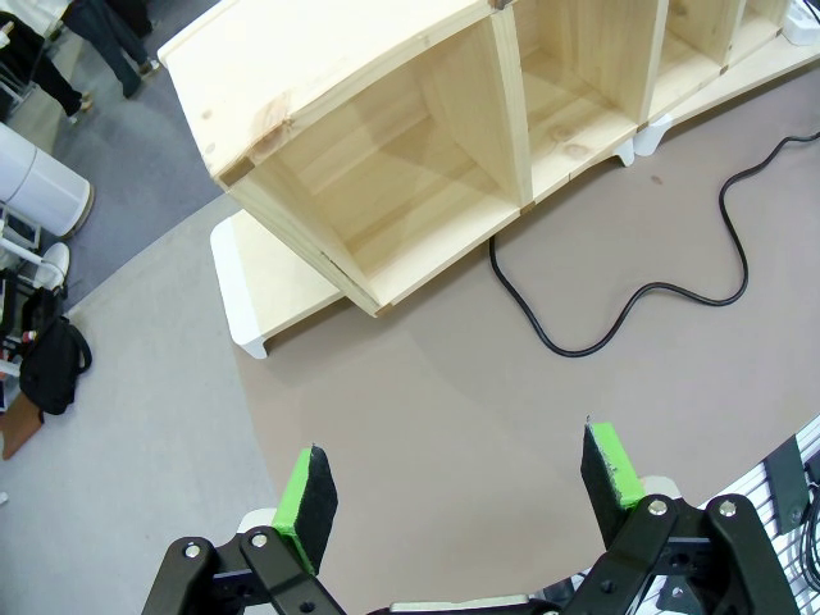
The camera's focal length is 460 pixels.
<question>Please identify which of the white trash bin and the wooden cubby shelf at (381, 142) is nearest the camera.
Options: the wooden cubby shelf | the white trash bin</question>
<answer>the wooden cubby shelf</answer>
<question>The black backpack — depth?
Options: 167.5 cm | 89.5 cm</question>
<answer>167.5 cm</answer>
